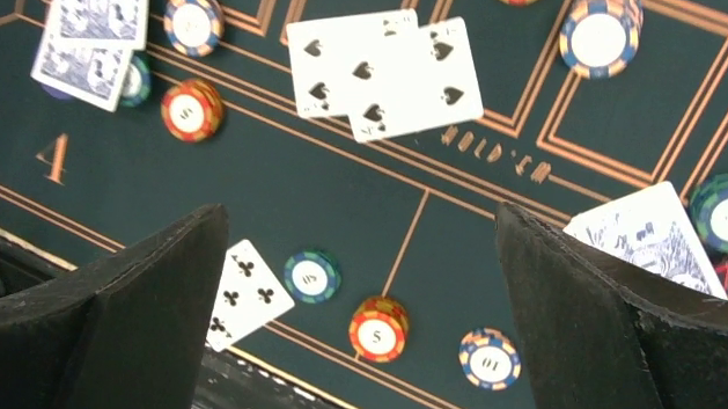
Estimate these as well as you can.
Determine whether the gripper is lined up with the thin card at (x=424, y=97) to a tolerance of 50 mm.
Nope.
From the jaws, how far left or right is the topmost card at (x=100, y=7) (millimetres)?
Left 188 mm.
Along the gripper's pointing direction, would the thin card at (x=424, y=97) lie beyond a 130 mm advance?
Yep.
How far forward must the end effector still travel before its fingertips come level with the topmost card at (x=100, y=7) (millimetres)?
242 mm.
